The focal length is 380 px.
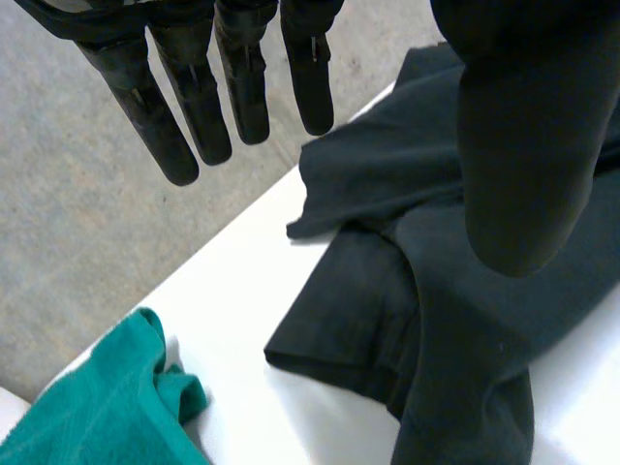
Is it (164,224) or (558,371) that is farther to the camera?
(164,224)

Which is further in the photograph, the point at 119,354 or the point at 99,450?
the point at 119,354

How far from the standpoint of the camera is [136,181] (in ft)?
1.85

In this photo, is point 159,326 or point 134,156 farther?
point 134,156

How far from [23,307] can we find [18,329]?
0.119 ft

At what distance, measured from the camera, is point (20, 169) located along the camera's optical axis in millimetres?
502

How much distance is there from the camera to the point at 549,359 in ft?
0.68

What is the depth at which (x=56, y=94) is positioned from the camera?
494 mm

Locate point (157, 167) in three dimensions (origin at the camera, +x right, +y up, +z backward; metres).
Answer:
(-0.231, 0.103, -0.570)

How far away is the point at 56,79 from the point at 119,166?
0.13 meters

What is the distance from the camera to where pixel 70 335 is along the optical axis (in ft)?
1.91

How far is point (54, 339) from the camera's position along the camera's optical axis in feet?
1.88

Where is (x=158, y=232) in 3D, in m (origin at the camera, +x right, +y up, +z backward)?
(-0.239, 0.006, -0.596)

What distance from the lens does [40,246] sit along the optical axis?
532 mm

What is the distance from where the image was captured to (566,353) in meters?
0.21

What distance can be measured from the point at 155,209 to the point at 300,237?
28.1 centimetres
